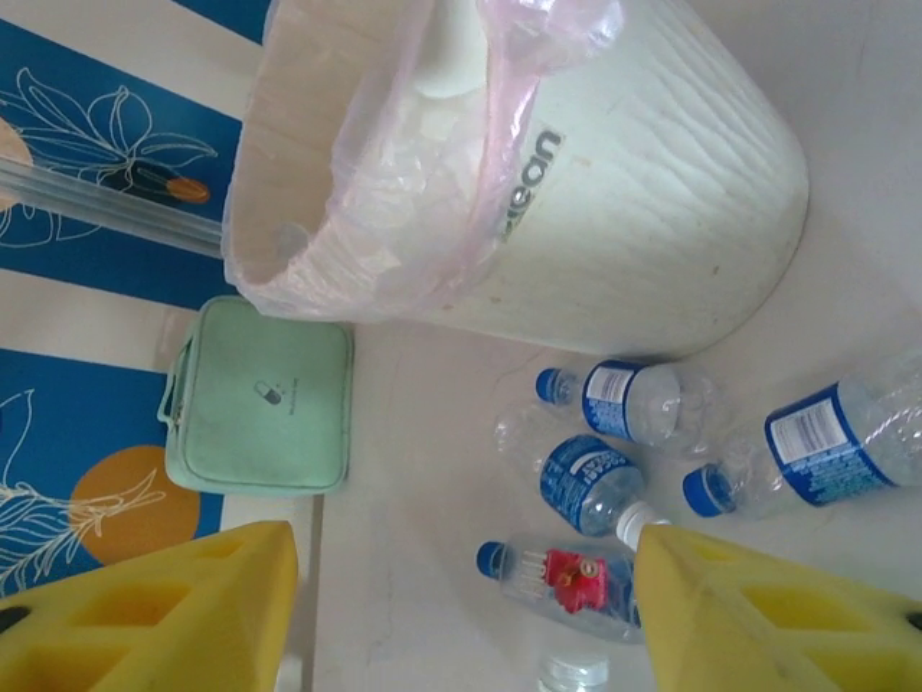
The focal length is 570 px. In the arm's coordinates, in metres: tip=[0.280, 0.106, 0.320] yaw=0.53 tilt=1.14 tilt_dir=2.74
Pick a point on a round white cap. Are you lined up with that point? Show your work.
Round white cap: at (625, 526)
Spot straight below the gripper: right of the picture
Error right in the picture ≈ -0.166 m
Error up in the picture ≈ 0.017 m
Picture right, in the arm's axes = (cos(yaw), sin(yaw)) = (cos(0.53), sin(0.53)) = (0.863, 0.506)
Picture up, in the arm's axes = (-sin(yaw), cos(yaw)) = (-0.506, 0.863)
Move = error right * picture right + error up * picture up = -0.166 * (0.863, 0.506) + 0.017 * (-0.506, 0.863) = (-0.152, -0.069) m
New position = tip + move = (0.280, 0.106) + (-0.152, -0.069) = (0.128, 0.037) m
Distance to move = sqrt((-0.152)^2 + (-0.069)^2) = 0.167 m
Lined up (within 0.02 m)? 0.167 >= 0.02, so no
